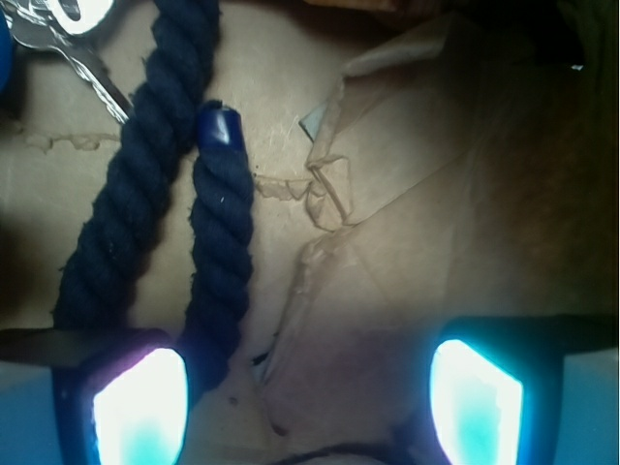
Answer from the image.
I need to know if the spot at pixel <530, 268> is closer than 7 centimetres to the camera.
no

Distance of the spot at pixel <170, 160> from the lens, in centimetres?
9.0 centimetres

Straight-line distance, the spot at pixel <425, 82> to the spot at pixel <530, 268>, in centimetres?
7.0 centimetres

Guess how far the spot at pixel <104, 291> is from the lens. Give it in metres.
0.085 metres

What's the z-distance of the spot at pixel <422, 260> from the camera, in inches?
4.1 inches

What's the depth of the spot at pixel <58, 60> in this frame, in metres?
0.089 metres

